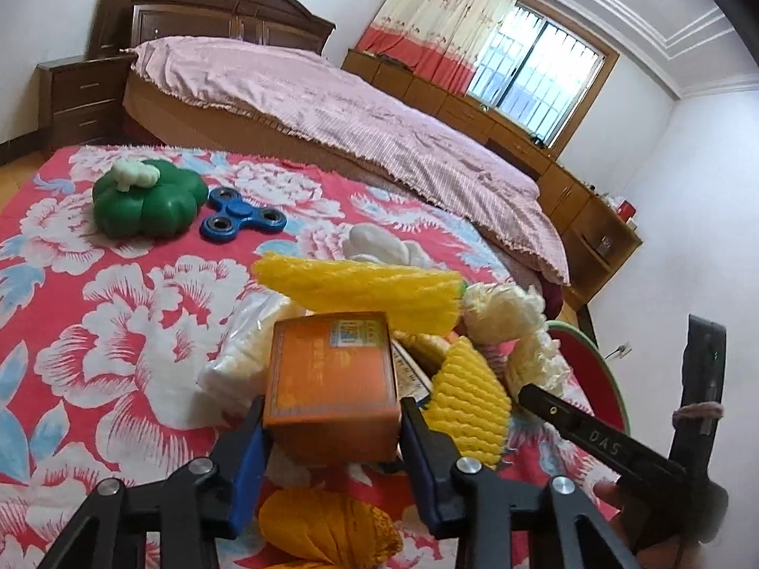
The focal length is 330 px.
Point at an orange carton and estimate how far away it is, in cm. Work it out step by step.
Pixel: (330, 408)
Edges: (267, 392), (395, 385)
Apparent span = √((395 − 267)² + (392 − 385)²) = 128 px
Actual span ≈ 4.1 cm
Distance from the camera = focal length × actual span / apparent span = 330 × 4.1 / 128 = 10.6 cm
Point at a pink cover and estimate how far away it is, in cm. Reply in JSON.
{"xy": [321, 103], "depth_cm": 90.6}
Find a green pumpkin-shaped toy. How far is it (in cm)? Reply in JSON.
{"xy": [150, 197], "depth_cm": 18.5}
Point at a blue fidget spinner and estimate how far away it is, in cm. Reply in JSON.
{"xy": [235, 214], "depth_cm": 23.8}
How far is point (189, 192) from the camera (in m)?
0.211
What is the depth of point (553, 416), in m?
0.174
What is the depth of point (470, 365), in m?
0.167
